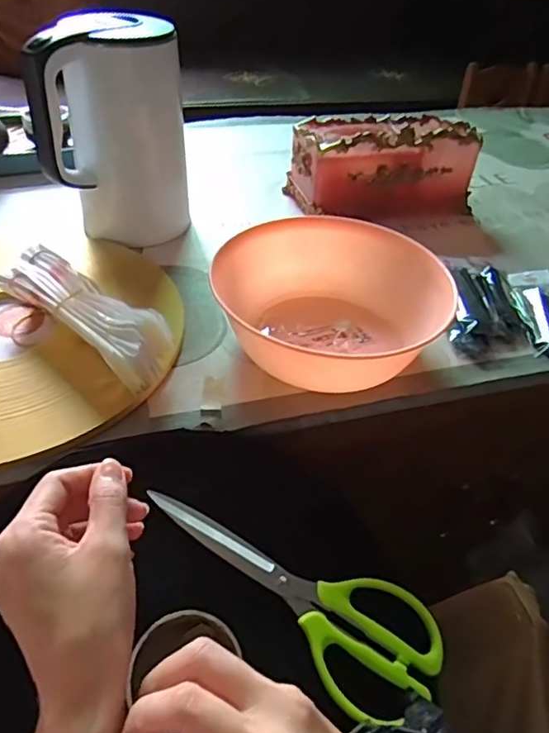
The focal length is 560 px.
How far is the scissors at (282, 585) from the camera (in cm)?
42.7
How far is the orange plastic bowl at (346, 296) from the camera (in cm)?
60.3
